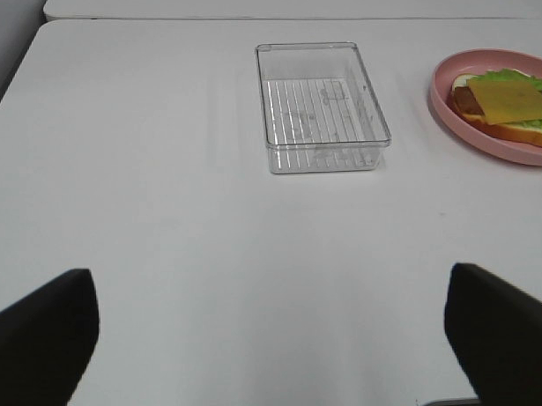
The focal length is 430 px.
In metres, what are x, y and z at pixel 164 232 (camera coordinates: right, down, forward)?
(-0.104, 0.028, 0.428)

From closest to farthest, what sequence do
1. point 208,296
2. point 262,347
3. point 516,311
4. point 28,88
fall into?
point 516,311 < point 262,347 < point 208,296 < point 28,88

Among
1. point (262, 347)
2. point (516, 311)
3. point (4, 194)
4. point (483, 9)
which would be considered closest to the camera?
point (516, 311)

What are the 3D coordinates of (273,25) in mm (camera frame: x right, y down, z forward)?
(4, -279, 671)

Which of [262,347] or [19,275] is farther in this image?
[19,275]

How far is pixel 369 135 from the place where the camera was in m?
0.504

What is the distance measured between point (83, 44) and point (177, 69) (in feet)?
0.496

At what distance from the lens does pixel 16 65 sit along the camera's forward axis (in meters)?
0.612

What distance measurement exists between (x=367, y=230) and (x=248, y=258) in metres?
0.124

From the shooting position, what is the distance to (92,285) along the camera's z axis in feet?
0.394

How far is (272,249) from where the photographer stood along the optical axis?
1.376ft

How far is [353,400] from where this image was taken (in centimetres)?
33.9

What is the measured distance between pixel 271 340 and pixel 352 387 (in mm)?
72

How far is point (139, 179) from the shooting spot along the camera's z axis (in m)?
0.469

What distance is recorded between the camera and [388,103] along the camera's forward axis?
56.1cm

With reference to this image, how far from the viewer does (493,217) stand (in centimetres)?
45.1

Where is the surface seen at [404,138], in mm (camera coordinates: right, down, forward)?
(160, -77, 521)

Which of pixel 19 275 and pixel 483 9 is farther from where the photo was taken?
pixel 483 9

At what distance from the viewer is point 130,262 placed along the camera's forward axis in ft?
1.333

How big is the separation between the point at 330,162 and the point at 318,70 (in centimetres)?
17.4

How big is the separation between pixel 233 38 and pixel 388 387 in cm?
51.2

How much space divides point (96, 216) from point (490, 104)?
459 mm

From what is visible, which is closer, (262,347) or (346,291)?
(262,347)
